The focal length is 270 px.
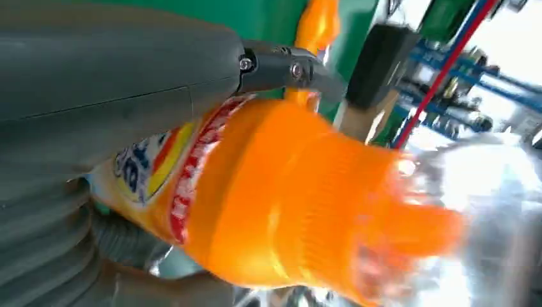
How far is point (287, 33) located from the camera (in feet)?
1.648

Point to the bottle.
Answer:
(288, 210)

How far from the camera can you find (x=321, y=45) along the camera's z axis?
0.506 metres
